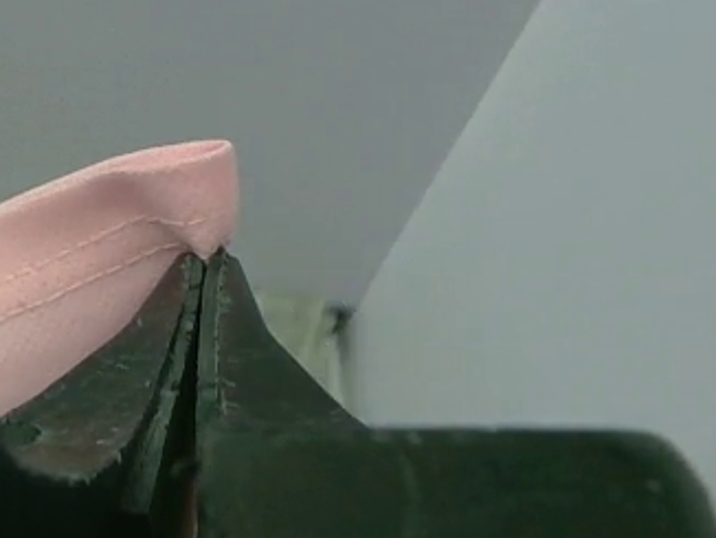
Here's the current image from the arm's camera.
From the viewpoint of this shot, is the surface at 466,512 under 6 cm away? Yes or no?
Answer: Yes.
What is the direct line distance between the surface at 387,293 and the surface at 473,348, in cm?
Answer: 18.4 cm.
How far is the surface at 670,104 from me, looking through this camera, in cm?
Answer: 48.7 cm.
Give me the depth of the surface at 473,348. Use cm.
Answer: 65.8 cm.
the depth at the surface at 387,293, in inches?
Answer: 32.6 in.
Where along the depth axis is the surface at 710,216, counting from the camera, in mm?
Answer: 447 mm.
